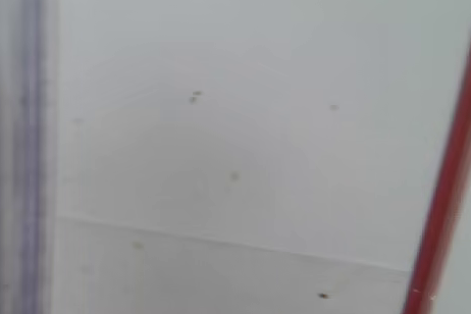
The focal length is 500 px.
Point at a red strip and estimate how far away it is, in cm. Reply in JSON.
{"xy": [464, 131], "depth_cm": 19.4}
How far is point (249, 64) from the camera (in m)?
0.19
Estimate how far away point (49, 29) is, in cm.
18.6
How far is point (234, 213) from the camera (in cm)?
20.6
